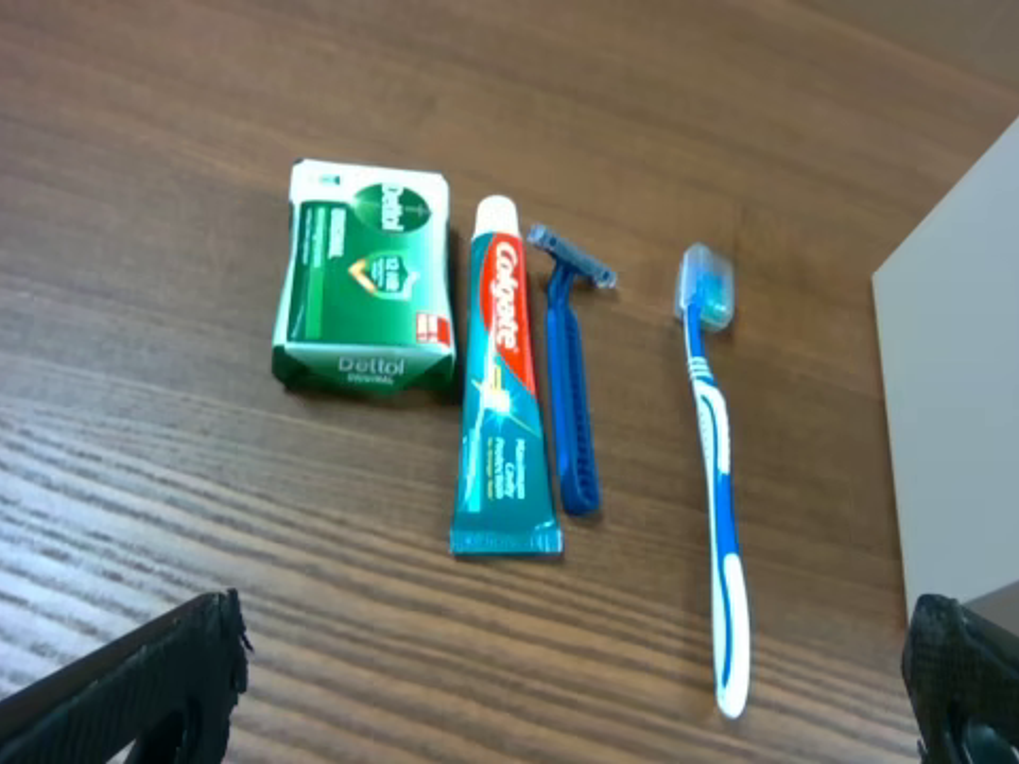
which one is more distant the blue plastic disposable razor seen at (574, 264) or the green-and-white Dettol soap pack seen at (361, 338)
Looks like the blue plastic disposable razor.
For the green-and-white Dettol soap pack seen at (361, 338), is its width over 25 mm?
Yes
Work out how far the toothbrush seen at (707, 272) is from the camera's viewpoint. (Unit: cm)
The depth is 29.9 cm.
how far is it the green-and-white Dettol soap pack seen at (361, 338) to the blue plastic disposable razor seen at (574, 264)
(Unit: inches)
That's roughly 3.9 in.
